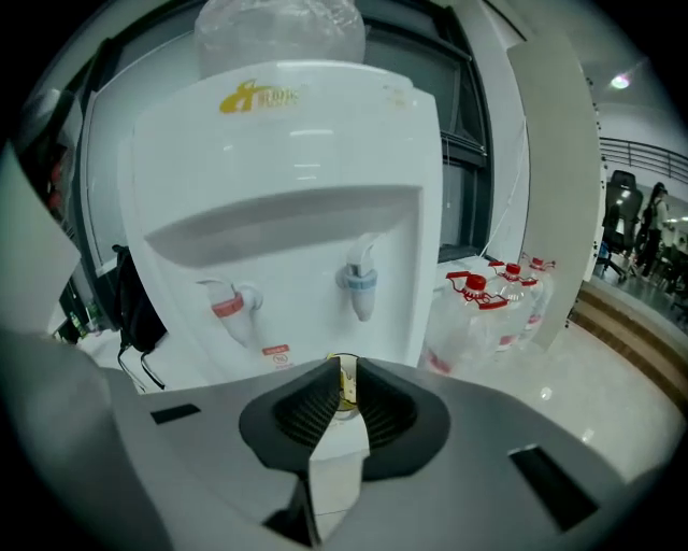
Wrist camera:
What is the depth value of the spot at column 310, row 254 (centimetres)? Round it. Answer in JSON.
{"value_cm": 15}
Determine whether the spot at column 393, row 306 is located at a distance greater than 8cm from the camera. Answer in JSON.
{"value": true}
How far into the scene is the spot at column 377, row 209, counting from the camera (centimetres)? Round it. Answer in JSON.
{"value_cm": 14}
